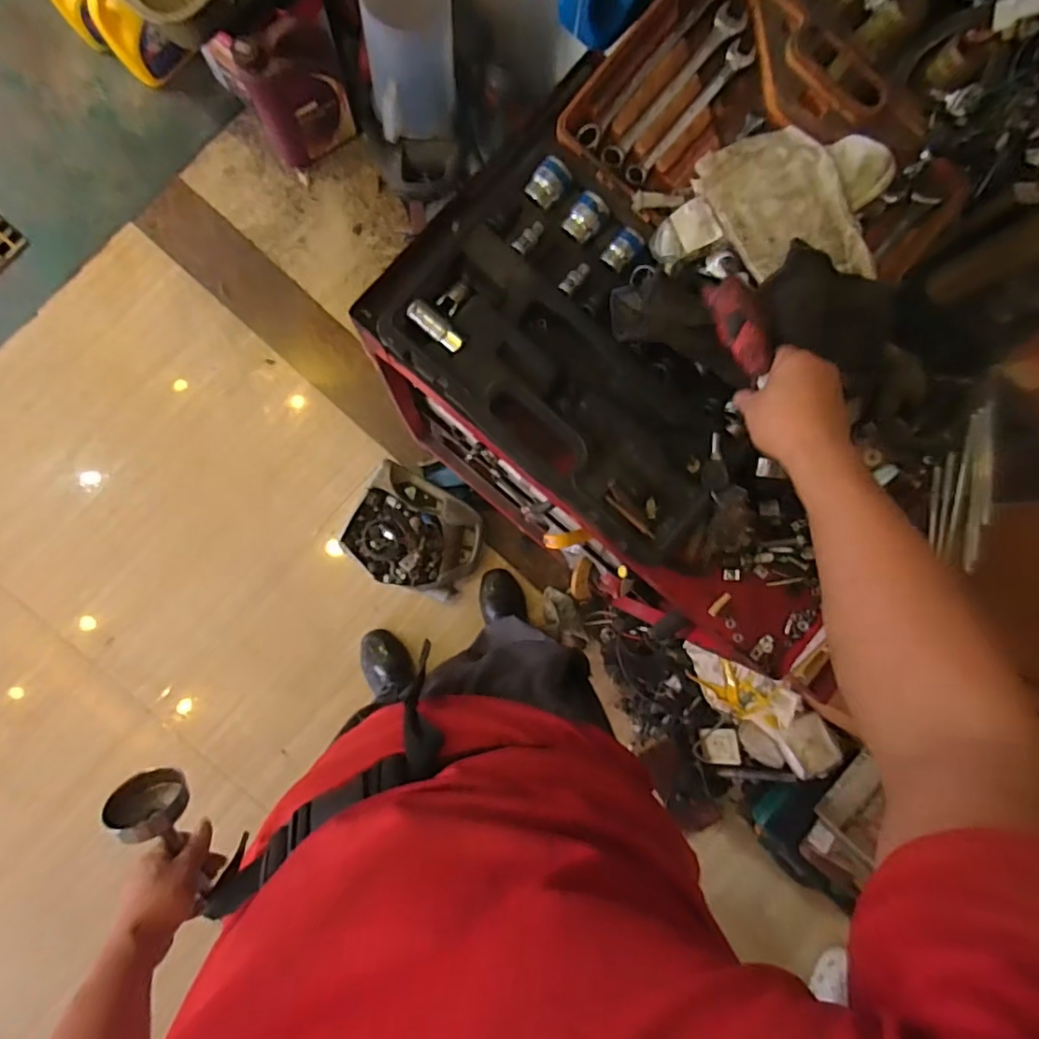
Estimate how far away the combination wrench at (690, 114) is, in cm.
61.1
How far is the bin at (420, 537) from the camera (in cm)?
133.5
